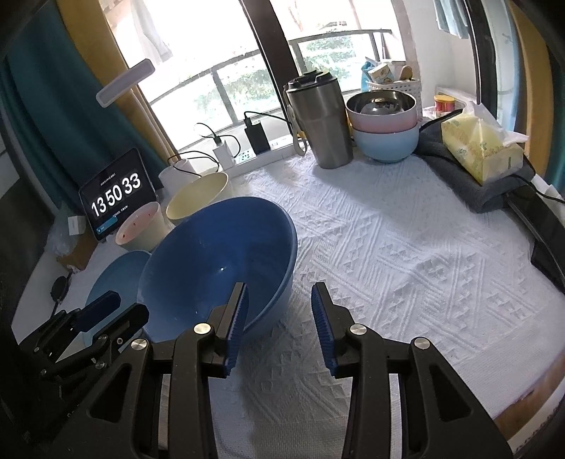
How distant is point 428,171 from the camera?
26.7 cm

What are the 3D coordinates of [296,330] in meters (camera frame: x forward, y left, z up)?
(0.187, -0.015, -0.093)

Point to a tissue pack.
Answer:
(480, 148)

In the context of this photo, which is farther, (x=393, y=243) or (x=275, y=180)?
(x=275, y=180)

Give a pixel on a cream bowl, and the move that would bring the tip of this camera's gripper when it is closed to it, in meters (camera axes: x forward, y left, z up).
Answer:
[198,197], offset (0.235, 0.145, 0.095)

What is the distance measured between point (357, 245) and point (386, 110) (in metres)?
0.238

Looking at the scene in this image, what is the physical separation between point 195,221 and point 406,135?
30.5 centimetres

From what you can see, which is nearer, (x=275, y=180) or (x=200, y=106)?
(x=275, y=180)

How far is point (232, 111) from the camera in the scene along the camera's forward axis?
173.4cm

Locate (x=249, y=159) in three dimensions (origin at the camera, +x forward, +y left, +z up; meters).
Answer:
(0.445, 0.065, 0.153)

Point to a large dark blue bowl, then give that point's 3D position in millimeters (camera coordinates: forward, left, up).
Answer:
(219, 261), at (241, 69, -35)

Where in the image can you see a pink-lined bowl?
(140, 225)

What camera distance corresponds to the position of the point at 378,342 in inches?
2.64

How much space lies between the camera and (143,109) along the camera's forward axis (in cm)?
38.6

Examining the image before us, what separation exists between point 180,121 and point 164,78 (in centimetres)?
48.5

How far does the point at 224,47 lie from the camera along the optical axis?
1313mm

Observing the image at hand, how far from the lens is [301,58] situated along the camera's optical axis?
1.443 m

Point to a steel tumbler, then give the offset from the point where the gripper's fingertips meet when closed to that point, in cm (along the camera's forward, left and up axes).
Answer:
[318, 123], offset (17.4, -5.9, 20.2)

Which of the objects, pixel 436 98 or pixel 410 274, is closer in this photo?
pixel 410 274

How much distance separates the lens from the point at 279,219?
7.38 inches

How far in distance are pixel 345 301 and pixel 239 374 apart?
0.122m

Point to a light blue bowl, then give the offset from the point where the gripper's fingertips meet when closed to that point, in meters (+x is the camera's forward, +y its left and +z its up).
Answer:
[385,144], offset (0.144, -0.154, 0.163)

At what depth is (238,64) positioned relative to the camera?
1441mm
